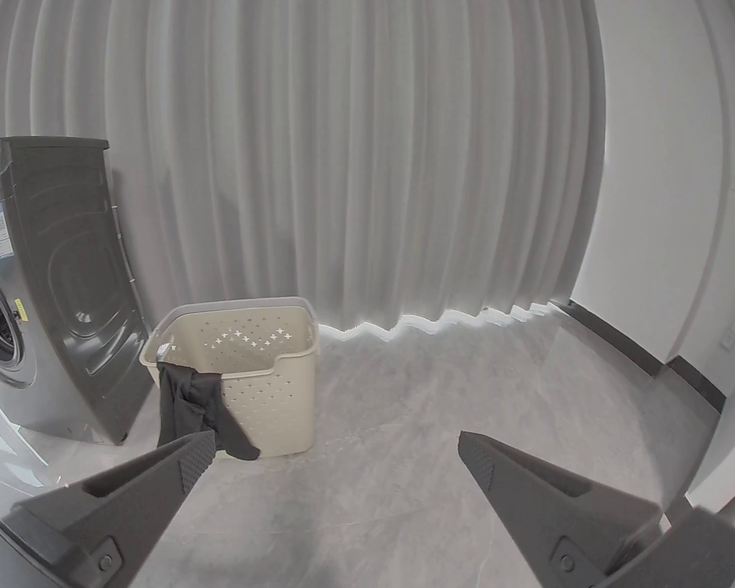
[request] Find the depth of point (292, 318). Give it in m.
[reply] The depth is 0.686 metres.
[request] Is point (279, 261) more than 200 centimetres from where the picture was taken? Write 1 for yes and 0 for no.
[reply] 0
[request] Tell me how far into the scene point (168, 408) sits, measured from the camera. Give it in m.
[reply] Its depth is about 0.386 metres.
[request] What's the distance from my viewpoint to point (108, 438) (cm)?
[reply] Looks like 44.5 centimetres.
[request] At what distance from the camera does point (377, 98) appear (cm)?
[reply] Looks like 79.3 centimetres.
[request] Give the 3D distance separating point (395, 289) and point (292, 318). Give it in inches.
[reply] I get 20.7 inches.
